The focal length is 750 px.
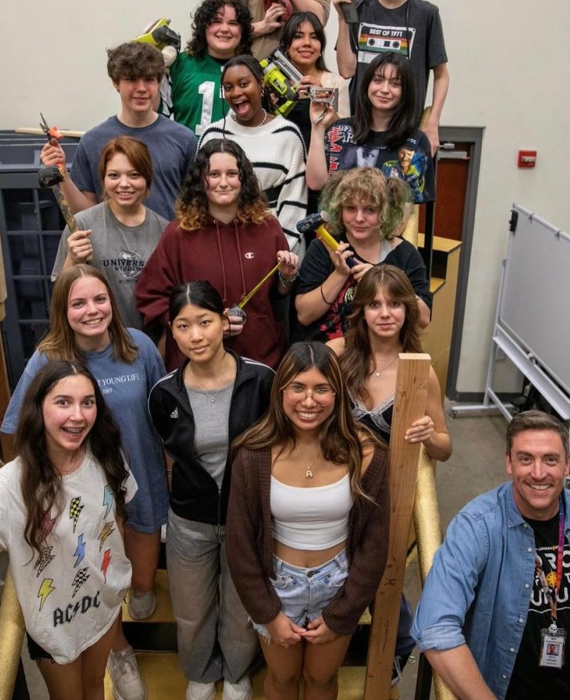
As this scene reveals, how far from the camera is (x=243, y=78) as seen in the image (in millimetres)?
2898

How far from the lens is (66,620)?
2.09 meters

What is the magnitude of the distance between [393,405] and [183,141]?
4.83ft

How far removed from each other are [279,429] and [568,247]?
3.83 meters

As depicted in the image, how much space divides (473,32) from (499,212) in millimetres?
1429

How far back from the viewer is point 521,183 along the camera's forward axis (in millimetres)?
6068

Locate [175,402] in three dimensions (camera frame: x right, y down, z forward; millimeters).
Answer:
(-332, 158, 2272)

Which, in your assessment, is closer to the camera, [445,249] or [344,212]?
[344,212]

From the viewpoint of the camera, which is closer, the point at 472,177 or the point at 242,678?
the point at 242,678

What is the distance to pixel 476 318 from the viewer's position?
6.54 m

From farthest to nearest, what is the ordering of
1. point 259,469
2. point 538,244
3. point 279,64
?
1. point 538,244
2. point 279,64
3. point 259,469

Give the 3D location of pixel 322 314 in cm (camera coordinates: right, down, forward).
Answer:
(14, -13, 274)

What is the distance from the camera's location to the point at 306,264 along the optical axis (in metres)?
2.81

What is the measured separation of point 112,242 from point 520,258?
410 centimetres

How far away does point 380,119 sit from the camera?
10.3 feet

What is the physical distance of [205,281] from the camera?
7.57ft

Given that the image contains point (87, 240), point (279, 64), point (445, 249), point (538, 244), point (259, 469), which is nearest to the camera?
point (259, 469)

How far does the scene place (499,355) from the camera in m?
6.63

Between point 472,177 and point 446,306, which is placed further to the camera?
point 472,177

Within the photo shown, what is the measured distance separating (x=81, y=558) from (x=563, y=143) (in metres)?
5.25

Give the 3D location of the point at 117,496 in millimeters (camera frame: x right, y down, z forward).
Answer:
(-487, 426, 2186)

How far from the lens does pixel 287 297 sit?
2876mm

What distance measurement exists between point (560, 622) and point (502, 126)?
4.73m
